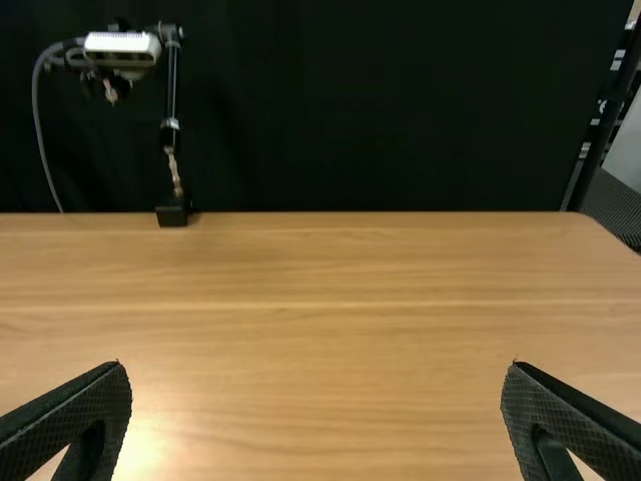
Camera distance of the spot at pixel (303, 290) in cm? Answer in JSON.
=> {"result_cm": 49.4}
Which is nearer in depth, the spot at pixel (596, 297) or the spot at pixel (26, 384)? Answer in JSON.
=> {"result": "spot at pixel (26, 384)"}
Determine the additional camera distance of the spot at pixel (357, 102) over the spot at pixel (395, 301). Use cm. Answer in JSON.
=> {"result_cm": 28.6}
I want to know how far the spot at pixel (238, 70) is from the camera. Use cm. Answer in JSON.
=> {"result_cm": 73.1}
